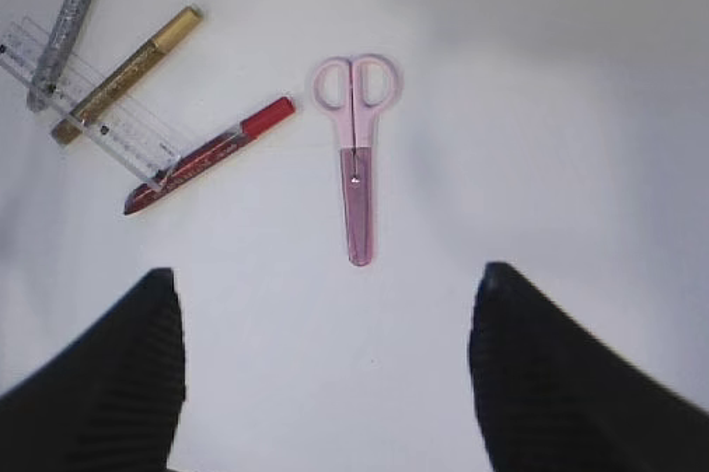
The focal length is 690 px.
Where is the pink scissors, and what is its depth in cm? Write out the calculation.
Pixel: (356, 116)
Edge pixels: (356, 58), (356, 265)
Size in pixels = 265 - 58 = 207 px
Physical size ≈ 12.3 cm
Depth = focal length × physical size / size in pixels = 690 × 12.3 / 207 = 41.0 cm
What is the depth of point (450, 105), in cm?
39.2
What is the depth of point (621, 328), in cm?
36.0
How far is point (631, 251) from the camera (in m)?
0.36
